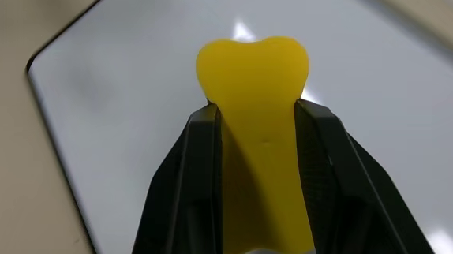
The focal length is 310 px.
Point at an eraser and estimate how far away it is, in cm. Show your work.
Position in the image: (253, 133)
Opposite edges: (251, 41), (257, 248)
Size in pixels = sqrt((257 - 251)**2 + (248 - 41)**2) = 207 px
Physical size ~ 6.4 cm
Distance from the camera = focal length * physical size / size in pixels = 310 * 6.4 / 207 = 9.6 cm
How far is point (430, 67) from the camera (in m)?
0.136
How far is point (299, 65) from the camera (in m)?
0.101
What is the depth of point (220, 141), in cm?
8.8
